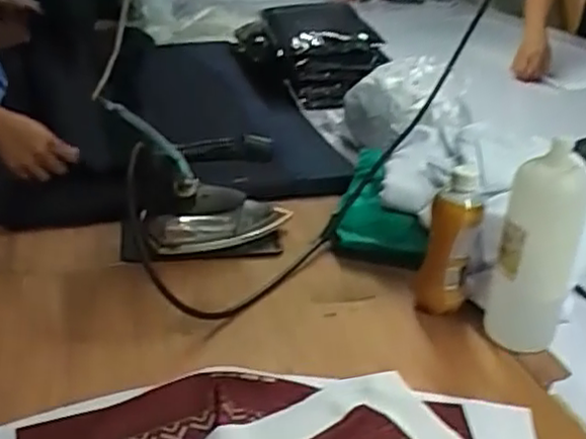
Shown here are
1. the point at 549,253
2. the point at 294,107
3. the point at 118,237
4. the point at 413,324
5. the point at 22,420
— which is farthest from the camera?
the point at 294,107

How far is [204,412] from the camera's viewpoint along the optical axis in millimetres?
662

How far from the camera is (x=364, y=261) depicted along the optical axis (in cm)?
93.2

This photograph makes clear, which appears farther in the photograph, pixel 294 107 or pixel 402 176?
pixel 294 107

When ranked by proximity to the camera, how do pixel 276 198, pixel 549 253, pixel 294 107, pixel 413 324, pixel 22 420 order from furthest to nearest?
pixel 294 107 → pixel 276 198 → pixel 413 324 → pixel 549 253 → pixel 22 420

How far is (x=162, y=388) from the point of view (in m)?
0.679

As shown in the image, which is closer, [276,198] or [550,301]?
[550,301]

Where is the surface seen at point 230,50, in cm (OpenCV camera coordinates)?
(-17.4, -47.0, 190.1)

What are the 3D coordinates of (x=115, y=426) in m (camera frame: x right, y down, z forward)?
(-0.167, 0.195, 0.643)

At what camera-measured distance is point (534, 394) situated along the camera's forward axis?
73.3 cm

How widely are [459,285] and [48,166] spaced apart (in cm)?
59.8

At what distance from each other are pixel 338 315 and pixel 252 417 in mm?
211

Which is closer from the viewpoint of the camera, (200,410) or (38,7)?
(200,410)

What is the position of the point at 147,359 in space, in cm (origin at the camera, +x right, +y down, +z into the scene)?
(-15.9, 15.3, 74.6)

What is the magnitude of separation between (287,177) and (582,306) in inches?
18.47

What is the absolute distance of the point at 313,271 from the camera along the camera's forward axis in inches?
35.82

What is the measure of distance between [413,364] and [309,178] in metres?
0.414

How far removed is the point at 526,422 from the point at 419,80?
31.45 inches

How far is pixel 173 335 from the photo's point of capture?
758mm

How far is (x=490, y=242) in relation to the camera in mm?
842

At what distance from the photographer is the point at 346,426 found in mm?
663

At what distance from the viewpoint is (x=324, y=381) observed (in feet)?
2.358

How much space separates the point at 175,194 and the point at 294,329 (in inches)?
9.46
